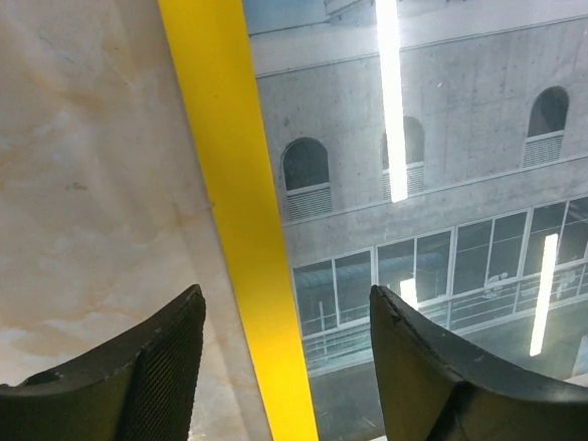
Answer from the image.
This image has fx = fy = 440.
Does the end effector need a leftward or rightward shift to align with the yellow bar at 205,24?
Left.
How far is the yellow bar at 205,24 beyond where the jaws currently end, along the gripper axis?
1.9 inches.
